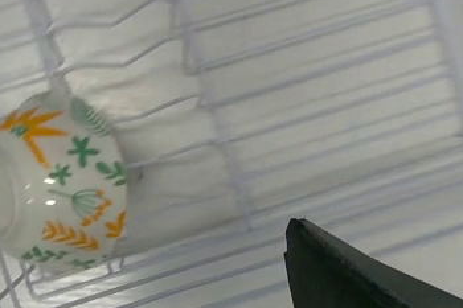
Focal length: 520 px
How far ahead of the fingertips is the dish rack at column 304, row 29, measured along the gripper's pointing direction?
1) 0.264 m
2) 0.550 m
1
How big is the gap between the gripper tips and the bowl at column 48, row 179?
1) 0.302 m
2) 0.150 m
2
left or right to line up w/ the dish rack?
1) right
2) left
1
